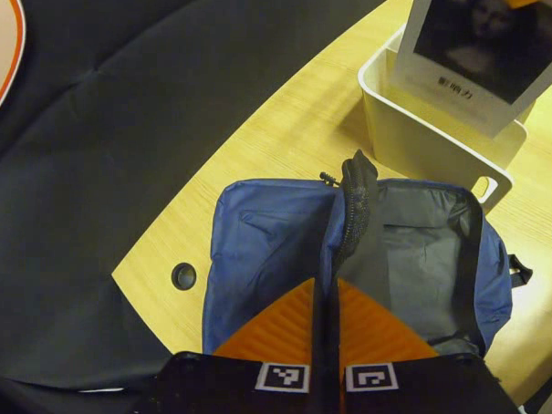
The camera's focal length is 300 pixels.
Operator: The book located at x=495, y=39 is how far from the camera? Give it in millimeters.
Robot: Depth: 150 millimetres.
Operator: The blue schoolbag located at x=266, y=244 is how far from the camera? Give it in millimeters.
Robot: Depth: 366 millimetres.
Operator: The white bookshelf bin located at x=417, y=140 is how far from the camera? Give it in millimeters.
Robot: Depth: 337 millimetres.
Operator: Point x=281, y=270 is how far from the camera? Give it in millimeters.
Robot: Depth: 347 millimetres.
